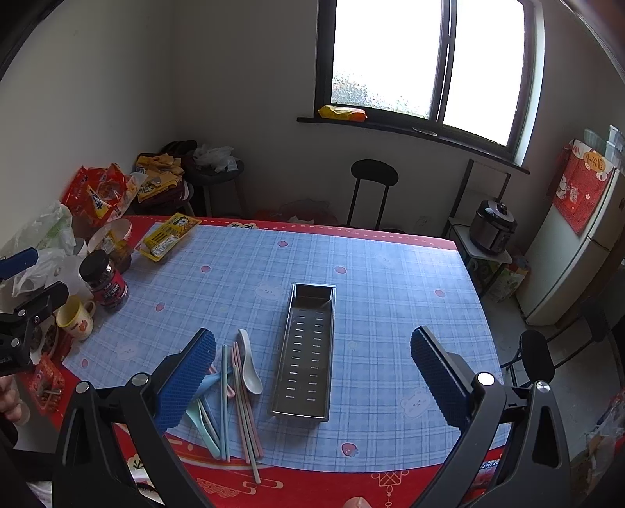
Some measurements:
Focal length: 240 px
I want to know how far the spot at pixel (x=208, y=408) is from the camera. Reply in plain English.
Looking through the camera, the spot at pixel (x=208, y=408) is about 0.337 meters away.
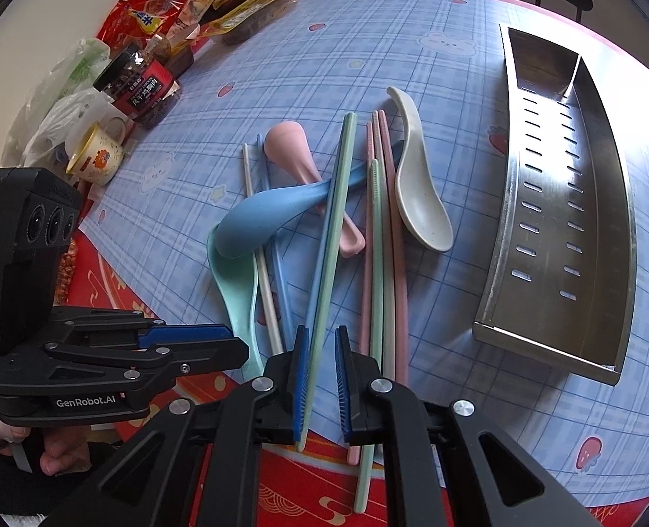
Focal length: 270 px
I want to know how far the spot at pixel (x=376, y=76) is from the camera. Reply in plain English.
Looking through the camera, the spot at pixel (x=376, y=76) is about 0.205 meters away.
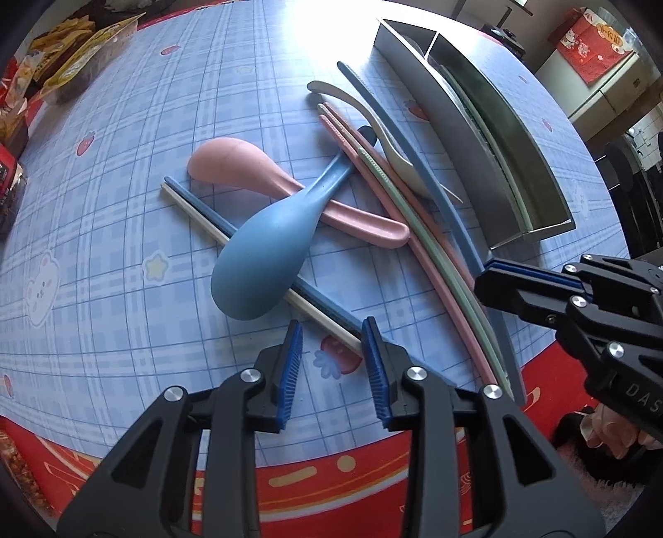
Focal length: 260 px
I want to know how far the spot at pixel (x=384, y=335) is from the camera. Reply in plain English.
Looking through the camera, the spot at pixel (x=384, y=335) is about 0.135 meters away.
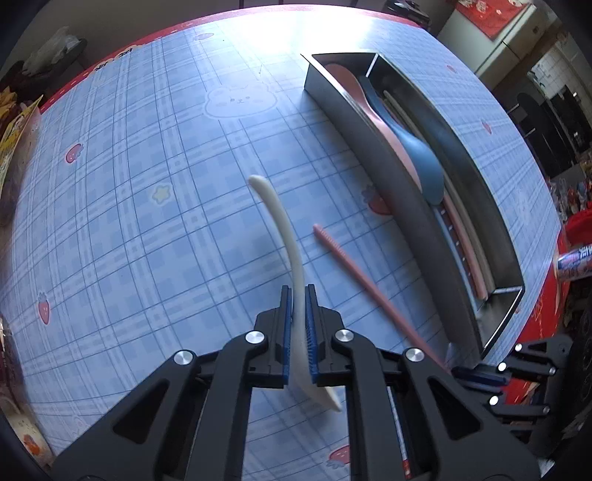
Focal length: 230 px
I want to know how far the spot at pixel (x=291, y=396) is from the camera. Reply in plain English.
Looking through the camera, the spot at pixel (x=291, y=396) is about 0.117 meters away.
